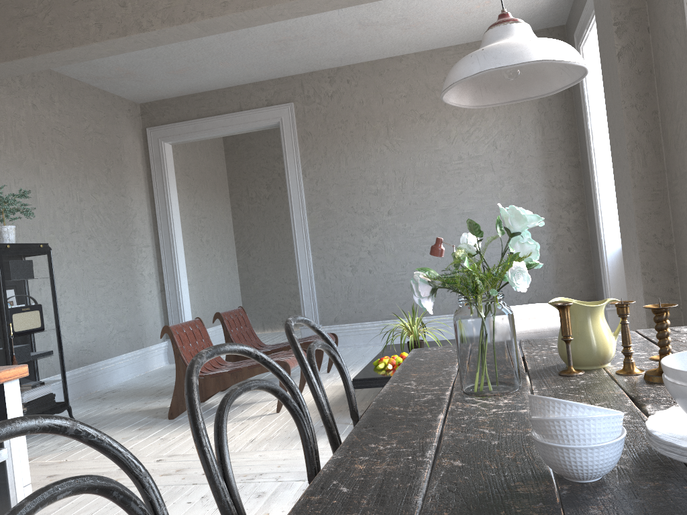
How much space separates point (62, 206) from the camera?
595cm

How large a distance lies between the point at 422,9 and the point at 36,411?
4.75m

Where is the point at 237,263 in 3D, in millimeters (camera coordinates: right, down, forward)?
(-2165, 105, 9794)

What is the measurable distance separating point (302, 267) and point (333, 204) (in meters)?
0.83

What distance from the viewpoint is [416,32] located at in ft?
20.2

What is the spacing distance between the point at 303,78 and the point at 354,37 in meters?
1.16

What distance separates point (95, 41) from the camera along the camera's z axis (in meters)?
4.19

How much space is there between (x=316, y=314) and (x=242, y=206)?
3419 millimetres

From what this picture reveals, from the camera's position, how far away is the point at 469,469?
0.88 m

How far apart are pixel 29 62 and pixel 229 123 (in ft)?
9.65

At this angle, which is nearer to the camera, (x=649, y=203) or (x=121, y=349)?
(x=649, y=203)

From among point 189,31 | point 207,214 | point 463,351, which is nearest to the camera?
point 463,351

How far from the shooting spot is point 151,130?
24.4 ft

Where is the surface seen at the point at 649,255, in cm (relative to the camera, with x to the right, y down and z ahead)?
(164, -1, 349)

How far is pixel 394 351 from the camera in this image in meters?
4.64

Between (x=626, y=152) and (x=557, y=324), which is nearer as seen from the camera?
(x=626, y=152)

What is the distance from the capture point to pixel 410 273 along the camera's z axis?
685cm

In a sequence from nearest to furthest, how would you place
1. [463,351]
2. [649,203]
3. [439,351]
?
[463,351] → [439,351] → [649,203]

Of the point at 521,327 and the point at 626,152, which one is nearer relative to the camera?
the point at 626,152

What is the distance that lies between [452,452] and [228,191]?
9269 mm

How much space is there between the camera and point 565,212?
6482 mm

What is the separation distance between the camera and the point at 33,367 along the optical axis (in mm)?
4551

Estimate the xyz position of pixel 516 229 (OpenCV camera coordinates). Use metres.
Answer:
(0.32, -0.06, 1.31)
